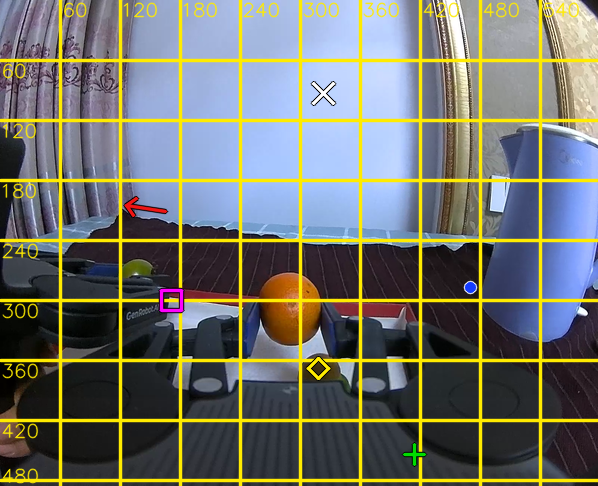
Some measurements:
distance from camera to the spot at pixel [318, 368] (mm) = 157
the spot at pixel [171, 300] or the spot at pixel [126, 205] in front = spot at pixel [171, 300]
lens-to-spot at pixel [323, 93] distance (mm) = 739
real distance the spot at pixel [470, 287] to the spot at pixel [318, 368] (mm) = 294
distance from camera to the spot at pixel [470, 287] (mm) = 329
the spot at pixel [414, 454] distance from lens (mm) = 34
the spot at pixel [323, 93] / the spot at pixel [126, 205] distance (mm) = 979
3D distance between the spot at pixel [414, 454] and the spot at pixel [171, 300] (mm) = 291
